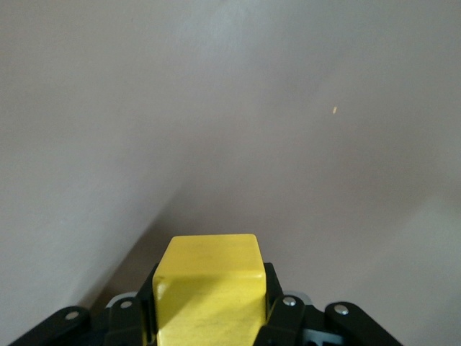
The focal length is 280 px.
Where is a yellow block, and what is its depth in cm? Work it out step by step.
Location: (209, 281)
Edges: (153, 290), (265, 290)
Apparent size = 265 − 153 = 112 px
Actual size ≈ 5.0 cm
Distance from the camera = focal length × actual size / apparent size = 280 × 5.0 / 112 = 12.5 cm
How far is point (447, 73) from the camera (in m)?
0.38
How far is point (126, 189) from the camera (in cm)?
37.6
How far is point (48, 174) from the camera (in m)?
0.36
